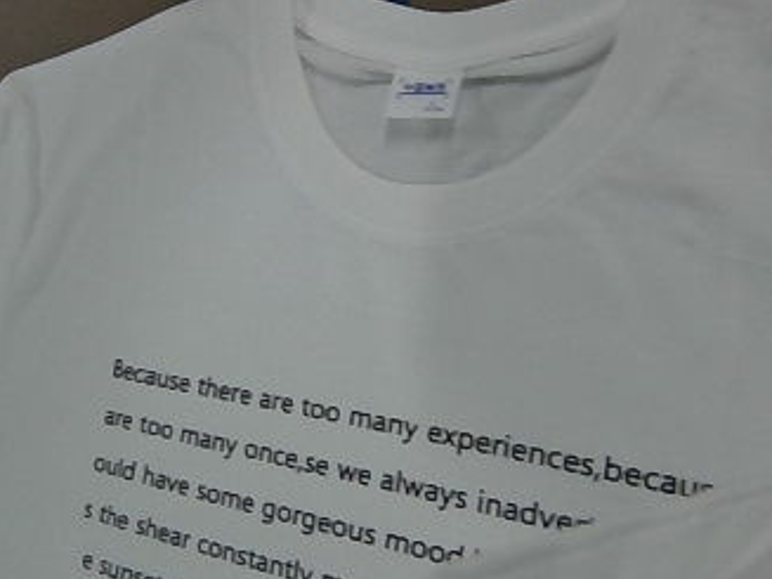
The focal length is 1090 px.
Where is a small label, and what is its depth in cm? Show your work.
Position in the image: (419, 95)
Edge pixels: (391, 94), (457, 97)
Apparent size = sqrt((457 - 391)^2 + (97 - 94)^2) = 66 px
Real size ≈ 2.9 cm
Depth = focal length * real size / apparent size = 1090 * 2.9 / 66 = 47.9 cm
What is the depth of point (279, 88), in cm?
50.5
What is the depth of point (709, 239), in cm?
40.1
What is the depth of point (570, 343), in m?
0.419
